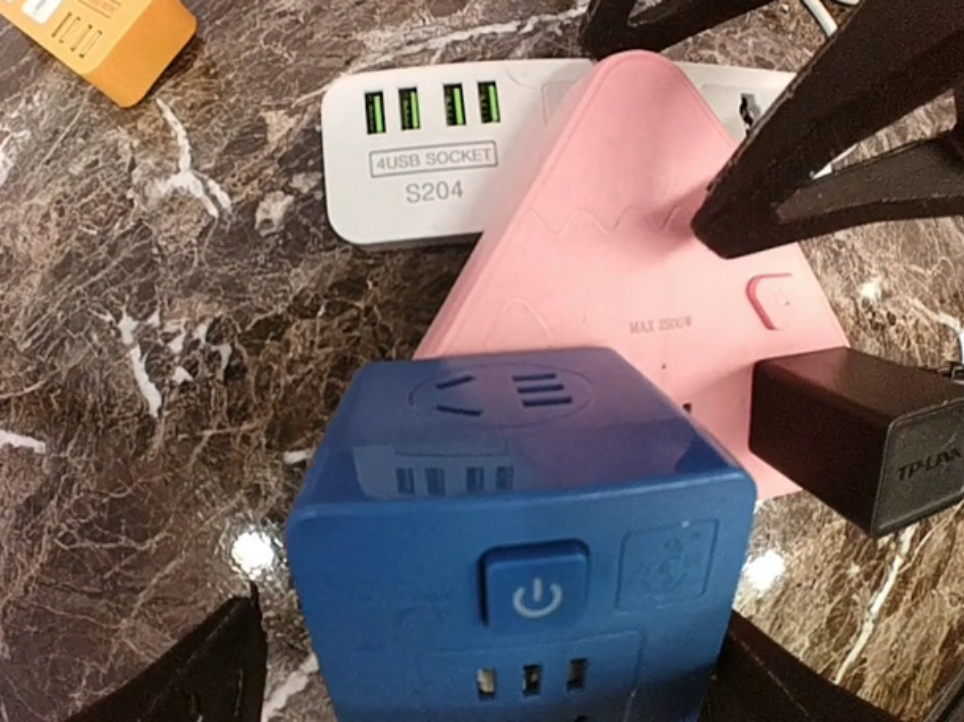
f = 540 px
**Question:** To check whether a tray fits between them, you run a ruler from the black plug block near (x=877, y=436) toward the blue cube socket. Which way in the picture does it point, left or right?
**Answer:** left

**Question:** Is the black plug block near (x=877, y=436)'s pixel x-coordinate less than half the image width?
**Answer:** no

